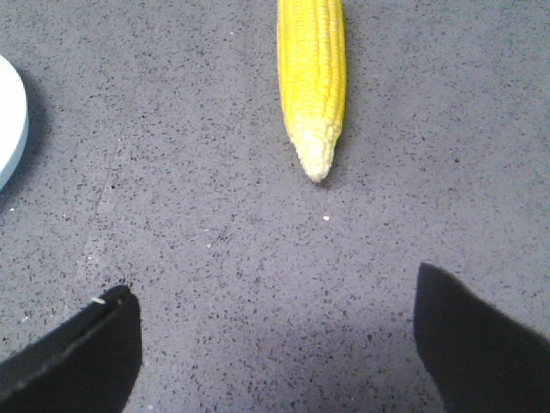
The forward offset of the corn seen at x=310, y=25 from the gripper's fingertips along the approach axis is 22 centimeters.
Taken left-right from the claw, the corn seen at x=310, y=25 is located 2 centimeters right.
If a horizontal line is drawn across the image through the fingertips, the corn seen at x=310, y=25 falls above it.
